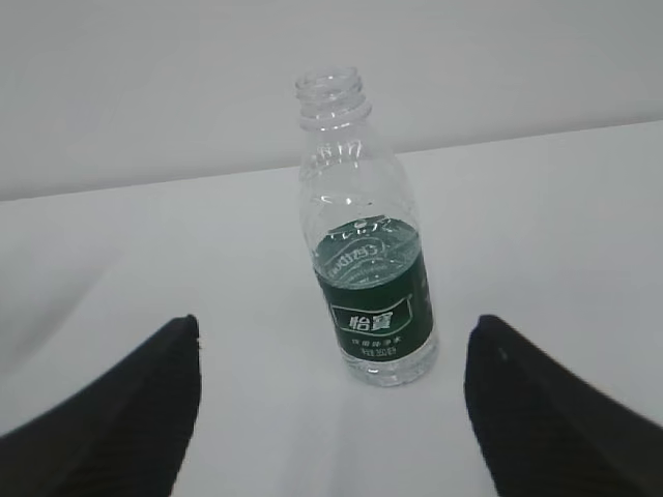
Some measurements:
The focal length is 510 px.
**Question:** Where is the bottle @ (x=368, y=269) left-right relative to the gripper fingers, and how far? [centimeters]
**Answer:** Right: 2.1cm

